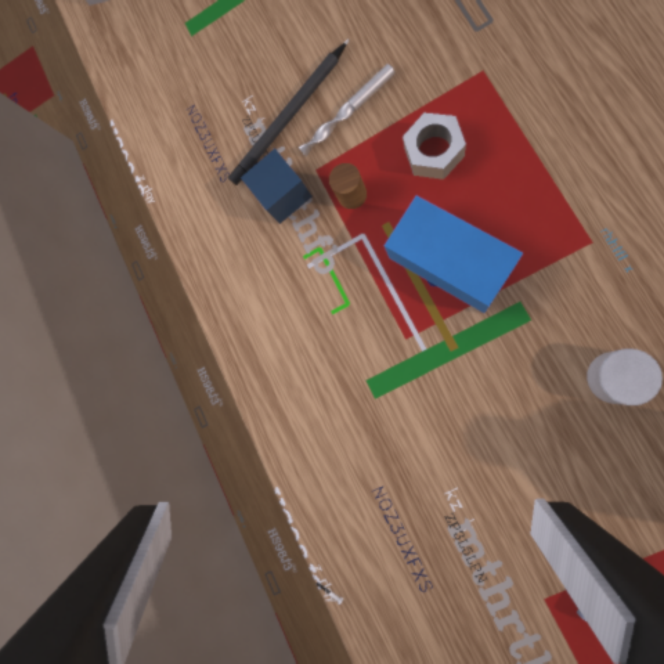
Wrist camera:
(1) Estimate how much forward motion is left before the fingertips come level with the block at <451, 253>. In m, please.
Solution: 0.245
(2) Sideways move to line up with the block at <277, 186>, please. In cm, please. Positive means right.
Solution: -3.0
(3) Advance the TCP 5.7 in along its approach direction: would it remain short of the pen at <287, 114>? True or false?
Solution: True.
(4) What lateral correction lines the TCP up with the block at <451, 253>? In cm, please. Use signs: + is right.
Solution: 8.6
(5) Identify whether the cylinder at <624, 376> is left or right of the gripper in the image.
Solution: right
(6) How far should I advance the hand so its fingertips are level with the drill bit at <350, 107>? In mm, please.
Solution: 335
